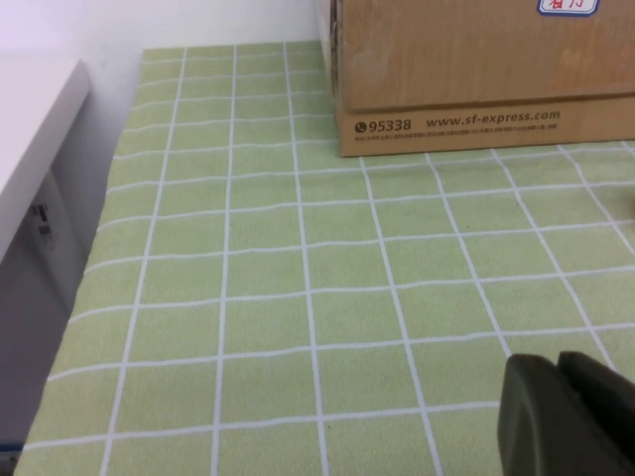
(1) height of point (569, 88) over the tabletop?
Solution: 4.9 cm
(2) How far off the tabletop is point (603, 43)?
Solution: 8.0 cm
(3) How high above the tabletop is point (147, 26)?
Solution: 2.4 cm
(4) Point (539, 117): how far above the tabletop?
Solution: 2.6 cm
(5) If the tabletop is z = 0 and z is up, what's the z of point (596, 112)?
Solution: 2.7 cm
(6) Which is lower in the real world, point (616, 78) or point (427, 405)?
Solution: point (427, 405)
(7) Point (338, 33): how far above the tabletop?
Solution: 9.5 cm
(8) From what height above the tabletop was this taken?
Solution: 24.4 cm
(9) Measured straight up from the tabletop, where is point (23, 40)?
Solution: 1.7 cm
